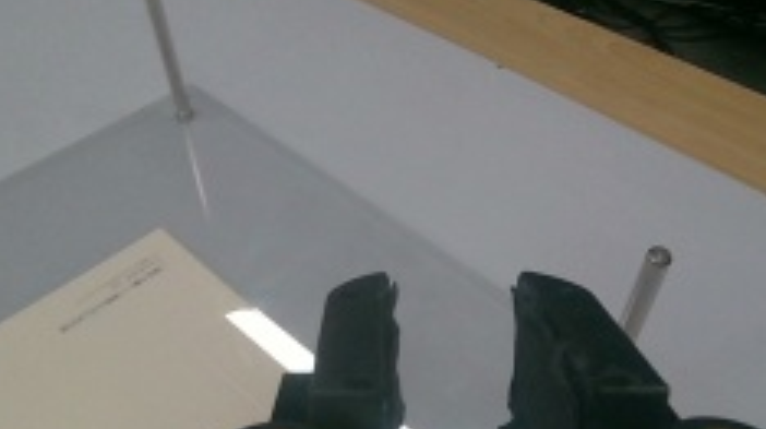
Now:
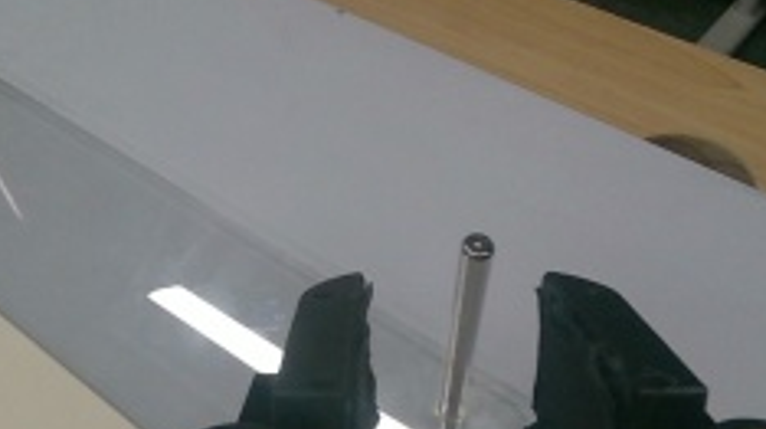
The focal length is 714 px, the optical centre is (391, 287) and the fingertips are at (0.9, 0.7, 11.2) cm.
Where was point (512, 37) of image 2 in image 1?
[644, 98]
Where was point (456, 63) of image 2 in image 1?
[600, 117]
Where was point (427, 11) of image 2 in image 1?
[568, 70]
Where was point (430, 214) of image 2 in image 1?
[574, 242]
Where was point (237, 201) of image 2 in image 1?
[418, 218]
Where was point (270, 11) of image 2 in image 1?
[438, 62]
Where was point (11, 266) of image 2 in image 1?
[235, 253]
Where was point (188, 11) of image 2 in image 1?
[370, 57]
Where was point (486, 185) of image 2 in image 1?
[621, 224]
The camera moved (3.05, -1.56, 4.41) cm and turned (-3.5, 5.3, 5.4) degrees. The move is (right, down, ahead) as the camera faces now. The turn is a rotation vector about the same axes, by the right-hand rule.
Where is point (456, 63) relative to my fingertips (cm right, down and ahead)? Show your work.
In image 1: (600, 117)
Lens distortion: small
Without the rotation = (600, 117) rotated by (3.5, -5.3, -5.4) degrees = (514, 59)
Disparity in x = 514 - 456 = 58 px
Pixels from centre = 514 - 391 = 123 px
Depth = (focal length · move right - pixels from centre · move ahead) / disparity = (714 · 3.05 - 123 · 4.41) / 58 = (2177.7 - 542.43) / 58 = 1635.27 / 58 = 28.2 cm
Right of the camera = (x - centre x) · depth / focal length = (456 - 391) · 28.2 / 714 = 2.6 cm
Down from the camera = (y - centre y) · depth / focal length = (63 - 287) · 28.2 / 714 = -8.8 cm
Offset = (right, down, depth) - fingertips = (2.6, -8.8, 28.2) - (0.9, 0.7, 11.2) = (1.7, -9.5, 17.0) cm
Would closing now pinch that exact spot? no
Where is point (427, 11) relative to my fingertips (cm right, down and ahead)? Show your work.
In image 1: (568, 70)
Lens distortion: small
Without the rotation = (568, 70) rotated by (3.5, -5.3, -5.4) degrees = (479, 13)
Disparity in x = 479 - 427 = 52 px
Pixels from centre = 479 - 391 = 88 px
Depth = (focal length · move right - pixels from centre · move ahead) / disparity = (714 · 3.05 - 88 · 4.41) / 52 = (2177.7 - 388.08) / 52 = 1789.62 / 52 = 34.4 cm
Right of the camera = (x - centre x) · depth / focal length = (427 - 391) · 34.4 / 714 = 1.7 cm
Down from the camera = (y - centre y) · depth / focal length = (11 - 287) · 34.4 / 714 = -13.3 cm
Offset = (right, down, depth) - fingertips = (1.7, -13.3, 34.4) - (0.9, 0.7, 11.2) = (0.8, -14.0, 23.2) cm
Would closing now pinch that exact spot? no
